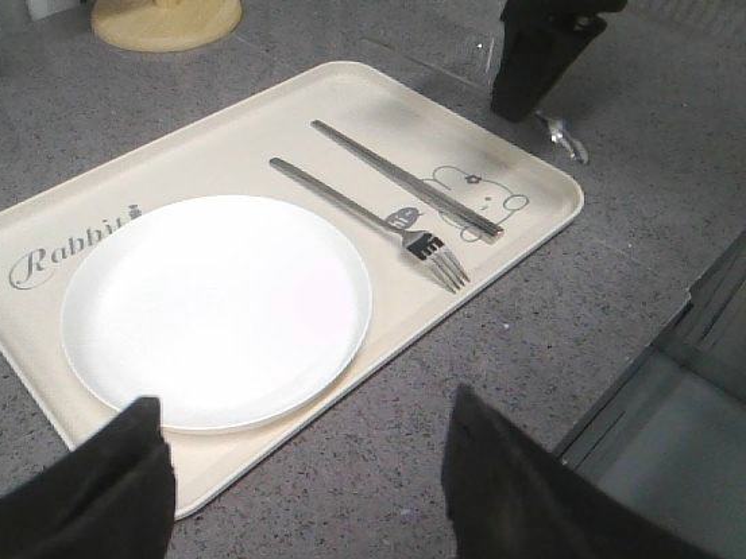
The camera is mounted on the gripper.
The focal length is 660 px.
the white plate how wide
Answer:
approximately 18 cm
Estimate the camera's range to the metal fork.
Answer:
approximately 43 cm
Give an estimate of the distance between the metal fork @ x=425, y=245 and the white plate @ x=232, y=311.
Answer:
approximately 13 cm
